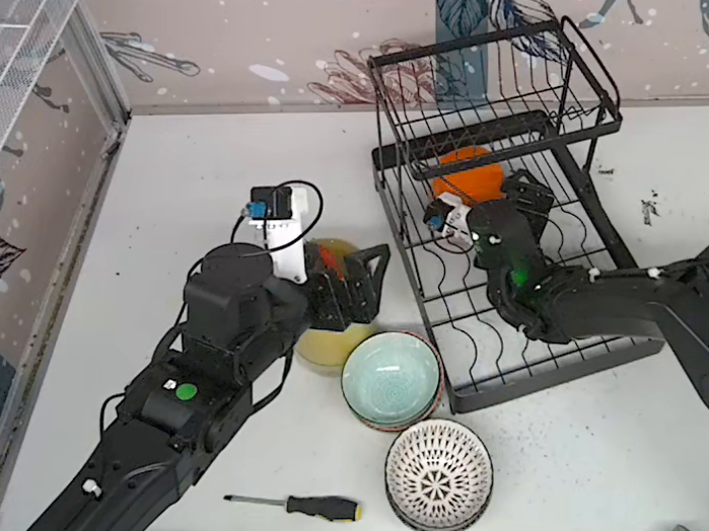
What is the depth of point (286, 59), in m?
1.210
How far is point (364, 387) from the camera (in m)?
0.870
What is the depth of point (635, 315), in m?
0.637
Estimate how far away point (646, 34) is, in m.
1.180
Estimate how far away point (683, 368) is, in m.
0.594
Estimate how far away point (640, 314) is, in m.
0.590
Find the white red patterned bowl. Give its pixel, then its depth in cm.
(433, 467), 81.7 cm
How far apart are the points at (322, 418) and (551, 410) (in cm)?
28.0
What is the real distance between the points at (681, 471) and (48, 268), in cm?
91.1
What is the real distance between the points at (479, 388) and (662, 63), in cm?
63.4
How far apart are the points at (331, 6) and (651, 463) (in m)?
0.771
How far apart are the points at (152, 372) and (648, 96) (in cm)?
95.7
